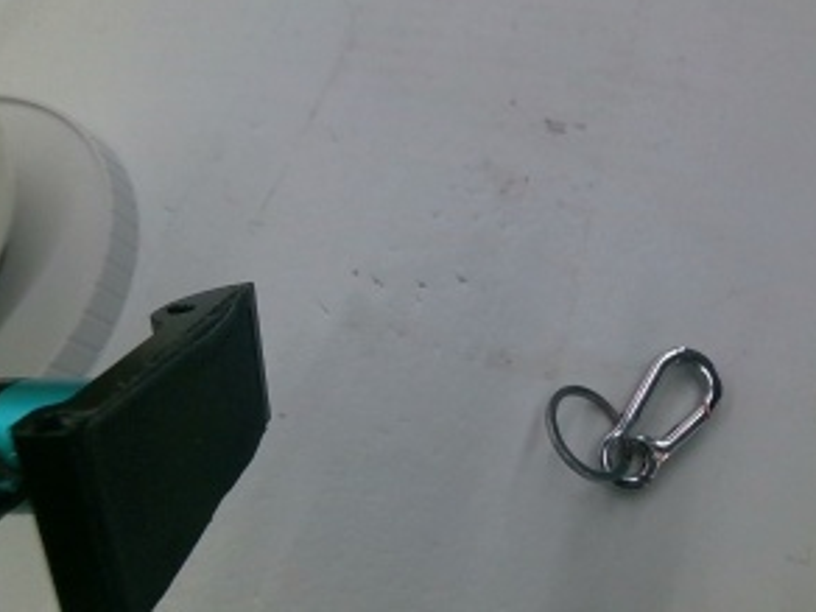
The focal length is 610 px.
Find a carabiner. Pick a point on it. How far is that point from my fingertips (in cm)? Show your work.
Where the fingertips would meet: at (544, 311), depth: about 11.2 cm
Carabiner: at (652, 451), depth: about 18.2 cm
Ahead = object depth - fingertip depth = 18.2 - 11.2 = 7.0 cm
Right of the fingertips: about 3.9 cm
Down from the fingertips: about 4.6 cm
Straight-line distance = sqrt(ahead^2 + right^2 + down^2) = sqrt(7.0^2 + 3.9^2 + 4.6^2) = 9.2 cm
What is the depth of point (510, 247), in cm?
22.0
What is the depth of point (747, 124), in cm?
23.8
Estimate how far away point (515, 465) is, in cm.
18.4
